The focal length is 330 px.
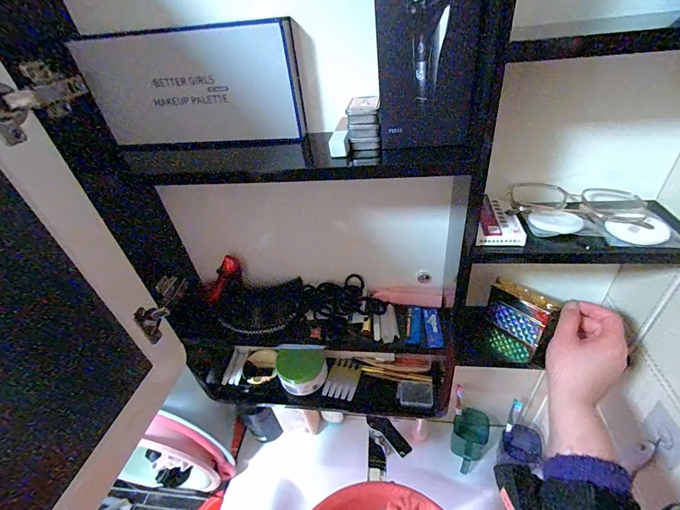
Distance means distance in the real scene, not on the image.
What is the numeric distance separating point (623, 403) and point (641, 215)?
0.272 meters

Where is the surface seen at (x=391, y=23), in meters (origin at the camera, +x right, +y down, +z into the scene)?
(0.044, -0.191, 0.274)

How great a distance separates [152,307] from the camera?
19.33 inches

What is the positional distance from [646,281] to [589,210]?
5.66 inches

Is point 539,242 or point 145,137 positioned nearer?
point 539,242

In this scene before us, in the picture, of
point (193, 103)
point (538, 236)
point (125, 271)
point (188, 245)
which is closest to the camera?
point (538, 236)

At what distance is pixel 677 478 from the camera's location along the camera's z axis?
1.141 feet

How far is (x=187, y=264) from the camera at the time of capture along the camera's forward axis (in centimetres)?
53.6

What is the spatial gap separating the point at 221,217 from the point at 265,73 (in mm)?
230

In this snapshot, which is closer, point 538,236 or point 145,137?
point 538,236

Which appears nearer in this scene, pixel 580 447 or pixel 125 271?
pixel 580 447

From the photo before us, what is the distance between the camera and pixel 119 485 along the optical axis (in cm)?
161.8

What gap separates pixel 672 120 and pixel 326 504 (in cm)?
78.0

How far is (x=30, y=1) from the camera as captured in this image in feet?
1.136

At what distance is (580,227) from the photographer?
357 millimetres

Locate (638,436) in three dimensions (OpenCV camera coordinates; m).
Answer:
(0.386, 0.235, 0.402)

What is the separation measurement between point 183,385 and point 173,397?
0.100 ft

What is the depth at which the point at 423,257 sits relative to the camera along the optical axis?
0.518m

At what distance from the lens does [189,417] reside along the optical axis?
737 millimetres

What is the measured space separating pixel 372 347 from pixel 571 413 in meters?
0.248

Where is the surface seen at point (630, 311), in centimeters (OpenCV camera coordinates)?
(40.0, 7.8, 43.3)

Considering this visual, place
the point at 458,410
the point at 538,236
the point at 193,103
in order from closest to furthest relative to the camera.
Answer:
the point at 538,236 < the point at 193,103 < the point at 458,410

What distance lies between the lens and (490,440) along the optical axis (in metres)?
0.725
